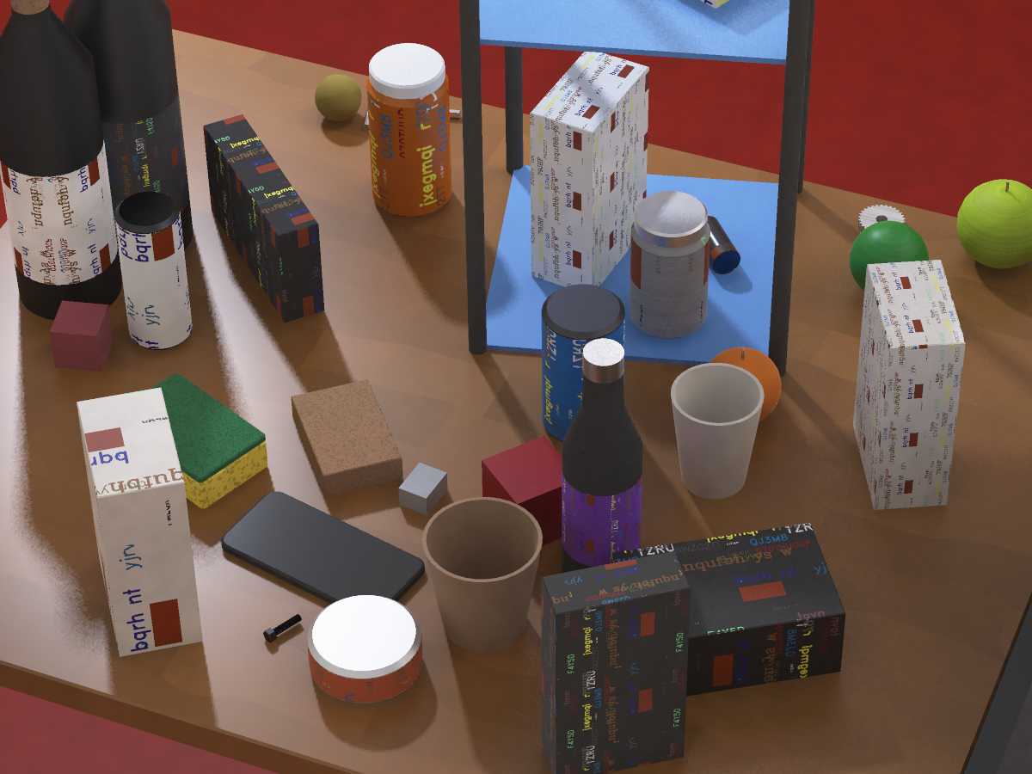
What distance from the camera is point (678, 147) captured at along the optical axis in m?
4.263

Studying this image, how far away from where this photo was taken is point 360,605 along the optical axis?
2.292 meters

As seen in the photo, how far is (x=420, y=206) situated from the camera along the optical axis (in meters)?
2.674

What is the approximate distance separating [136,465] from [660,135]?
85.16 inches

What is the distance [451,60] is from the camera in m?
4.420

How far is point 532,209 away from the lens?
101.13 inches

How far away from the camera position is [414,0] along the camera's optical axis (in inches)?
178.43

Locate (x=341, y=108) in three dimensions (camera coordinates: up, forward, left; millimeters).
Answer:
(252, 2766, 158)

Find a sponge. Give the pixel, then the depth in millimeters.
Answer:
[211, 442], 2425 millimeters

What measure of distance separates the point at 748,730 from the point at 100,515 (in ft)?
1.634

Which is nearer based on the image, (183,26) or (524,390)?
(524,390)

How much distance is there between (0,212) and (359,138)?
1.506 m

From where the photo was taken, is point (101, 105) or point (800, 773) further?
point (101, 105)

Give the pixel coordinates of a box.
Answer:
[908,383]

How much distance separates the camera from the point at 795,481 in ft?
7.993

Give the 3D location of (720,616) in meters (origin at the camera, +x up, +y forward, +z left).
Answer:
(-0.168, 2.239, -0.150)

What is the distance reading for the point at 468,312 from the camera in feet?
8.292

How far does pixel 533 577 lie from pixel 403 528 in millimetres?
168
